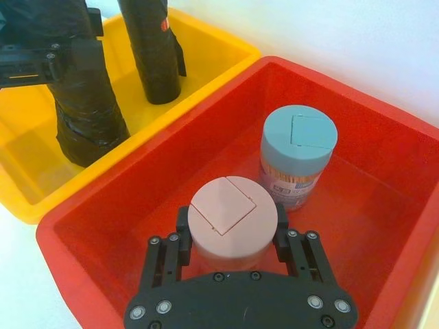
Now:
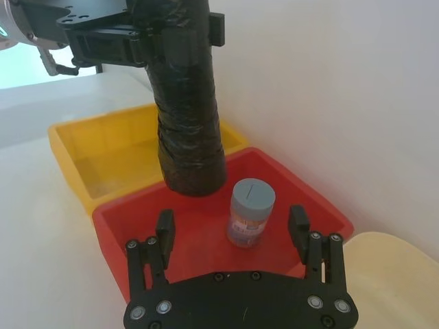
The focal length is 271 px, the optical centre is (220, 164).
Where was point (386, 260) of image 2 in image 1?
out of view
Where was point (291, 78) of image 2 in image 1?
out of view
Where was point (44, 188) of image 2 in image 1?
out of view
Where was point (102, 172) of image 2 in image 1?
[58, 145]
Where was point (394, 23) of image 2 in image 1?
out of view
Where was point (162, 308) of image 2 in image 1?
on the gripper
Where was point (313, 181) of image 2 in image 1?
[373, 89]
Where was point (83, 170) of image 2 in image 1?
[29, 148]
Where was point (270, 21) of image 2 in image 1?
out of view
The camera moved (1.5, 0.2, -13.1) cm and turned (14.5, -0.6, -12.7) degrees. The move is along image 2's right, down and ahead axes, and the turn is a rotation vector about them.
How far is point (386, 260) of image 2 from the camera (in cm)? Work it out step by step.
Match in image 1: out of view, so can't triangulate
Depth ~ 30.1 cm
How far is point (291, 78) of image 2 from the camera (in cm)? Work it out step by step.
Match in image 1: out of view, so can't triangulate
Depth ~ 35.2 cm
